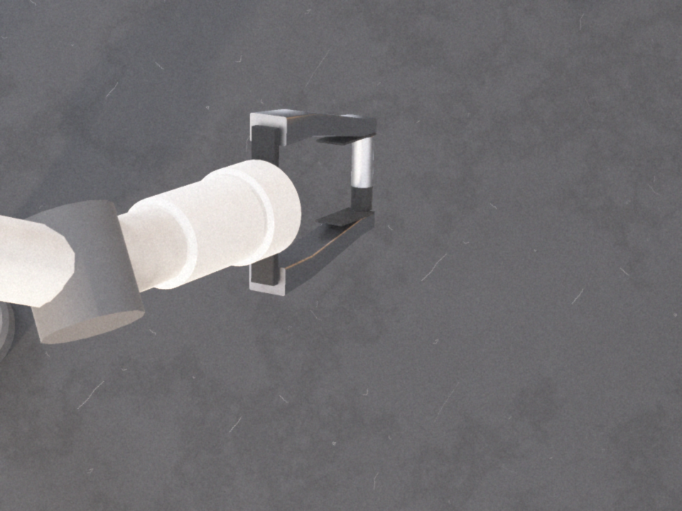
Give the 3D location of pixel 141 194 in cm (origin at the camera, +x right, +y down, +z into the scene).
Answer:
(-14.5, -4.4, 141.5)

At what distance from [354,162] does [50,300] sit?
0.323 meters

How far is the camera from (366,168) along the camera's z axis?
4.173ft

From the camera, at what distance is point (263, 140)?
3.831 ft

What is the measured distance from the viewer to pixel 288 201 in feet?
3.775

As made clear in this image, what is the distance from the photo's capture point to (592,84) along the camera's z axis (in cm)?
143.1

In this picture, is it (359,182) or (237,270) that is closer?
(359,182)

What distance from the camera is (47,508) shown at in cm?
137.6

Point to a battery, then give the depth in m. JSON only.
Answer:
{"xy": [362, 174], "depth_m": 1.273}

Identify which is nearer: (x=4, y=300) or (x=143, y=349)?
(x=4, y=300)

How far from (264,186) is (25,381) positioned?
33.6 centimetres

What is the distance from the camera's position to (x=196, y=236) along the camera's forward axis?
42.41 inches

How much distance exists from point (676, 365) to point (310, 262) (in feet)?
1.065

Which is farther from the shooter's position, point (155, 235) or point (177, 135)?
point (177, 135)

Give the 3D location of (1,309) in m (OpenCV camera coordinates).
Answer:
(-0.239, 0.038, 1.364)

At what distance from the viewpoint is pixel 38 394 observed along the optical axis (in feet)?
4.559

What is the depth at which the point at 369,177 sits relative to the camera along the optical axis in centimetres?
127.5

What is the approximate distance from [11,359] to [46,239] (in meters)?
0.416
